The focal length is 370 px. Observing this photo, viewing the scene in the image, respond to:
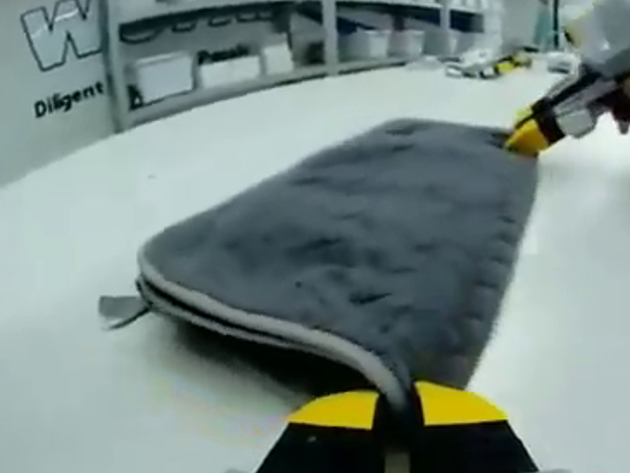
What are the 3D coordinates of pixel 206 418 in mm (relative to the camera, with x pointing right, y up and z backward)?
(-50, -77, -140)

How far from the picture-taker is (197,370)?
0.543 feet

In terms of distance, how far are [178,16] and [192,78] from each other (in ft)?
1.78

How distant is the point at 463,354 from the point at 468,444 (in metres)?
0.07

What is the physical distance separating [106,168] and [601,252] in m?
0.69

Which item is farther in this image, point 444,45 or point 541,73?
point 444,45

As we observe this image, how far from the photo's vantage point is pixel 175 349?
17.9 cm

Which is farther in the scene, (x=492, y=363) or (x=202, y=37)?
(x=202, y=37)

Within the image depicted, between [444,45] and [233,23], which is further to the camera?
[444,45]

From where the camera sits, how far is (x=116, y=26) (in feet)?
5.04

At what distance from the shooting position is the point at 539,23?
1526mm

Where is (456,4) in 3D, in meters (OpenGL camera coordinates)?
(1.385, 2.488, -3.124)

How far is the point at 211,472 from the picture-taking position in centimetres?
11.7

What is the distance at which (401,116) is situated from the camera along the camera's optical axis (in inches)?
22.23

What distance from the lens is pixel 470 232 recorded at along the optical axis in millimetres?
205

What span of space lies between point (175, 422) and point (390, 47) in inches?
137.86

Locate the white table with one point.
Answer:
(40, 399)

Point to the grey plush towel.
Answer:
[351, 235]

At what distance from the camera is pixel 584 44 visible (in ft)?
0.69
